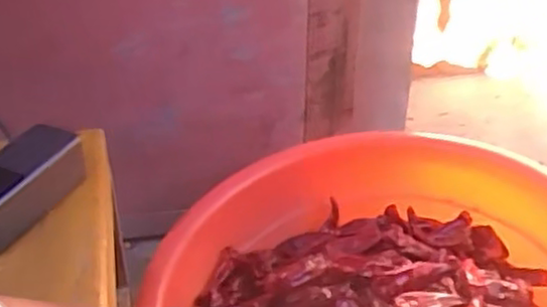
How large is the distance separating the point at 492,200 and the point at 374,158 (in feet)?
0.579

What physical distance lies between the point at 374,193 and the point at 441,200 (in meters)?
0.098

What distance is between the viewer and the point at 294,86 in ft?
3.531

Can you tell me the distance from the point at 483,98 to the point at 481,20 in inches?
6.48

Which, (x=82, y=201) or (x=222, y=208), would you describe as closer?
(x=82, y=201)

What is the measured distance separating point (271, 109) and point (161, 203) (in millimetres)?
249

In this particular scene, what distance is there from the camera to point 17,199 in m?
0.605

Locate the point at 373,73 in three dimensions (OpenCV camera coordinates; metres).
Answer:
(0.169, -0.135, 1.203)

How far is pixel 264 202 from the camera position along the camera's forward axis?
1.009 metres

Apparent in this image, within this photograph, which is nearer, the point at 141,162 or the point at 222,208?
the point at 222,208

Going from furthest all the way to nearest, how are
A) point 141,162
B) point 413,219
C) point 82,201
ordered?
point 141,162, point 413,219, point 82,201

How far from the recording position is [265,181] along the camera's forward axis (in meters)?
1.006

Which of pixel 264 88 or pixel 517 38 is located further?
pixel 517 38

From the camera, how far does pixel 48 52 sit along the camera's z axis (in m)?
0.987

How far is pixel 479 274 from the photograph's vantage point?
85.9 cm

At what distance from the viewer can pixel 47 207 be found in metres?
0.642

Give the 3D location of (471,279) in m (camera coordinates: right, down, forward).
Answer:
(0.236, 0.150, 0.841)

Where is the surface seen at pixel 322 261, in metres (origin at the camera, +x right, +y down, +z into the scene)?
(0.065, 0.141, 0.931)

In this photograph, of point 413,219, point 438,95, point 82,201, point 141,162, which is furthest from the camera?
point 438,95

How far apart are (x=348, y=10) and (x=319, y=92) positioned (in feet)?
0.466

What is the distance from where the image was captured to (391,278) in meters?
0.837

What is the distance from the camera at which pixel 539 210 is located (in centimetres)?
95.2

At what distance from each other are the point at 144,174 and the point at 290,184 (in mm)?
262
